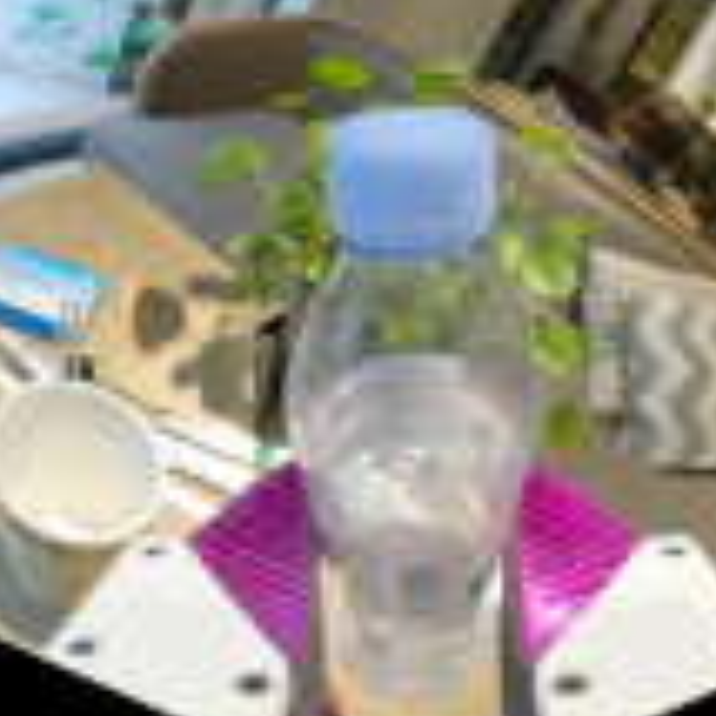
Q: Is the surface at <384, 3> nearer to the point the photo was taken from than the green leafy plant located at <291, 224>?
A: Nope.
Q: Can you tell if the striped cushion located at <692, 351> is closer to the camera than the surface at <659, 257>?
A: Yep.
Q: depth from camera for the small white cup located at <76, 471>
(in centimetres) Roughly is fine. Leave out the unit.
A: 29
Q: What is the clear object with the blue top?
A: It is a plastic bottle with a blue cap.
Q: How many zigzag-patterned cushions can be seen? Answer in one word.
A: One
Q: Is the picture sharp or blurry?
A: The picture is blurry and lacks fine detail.
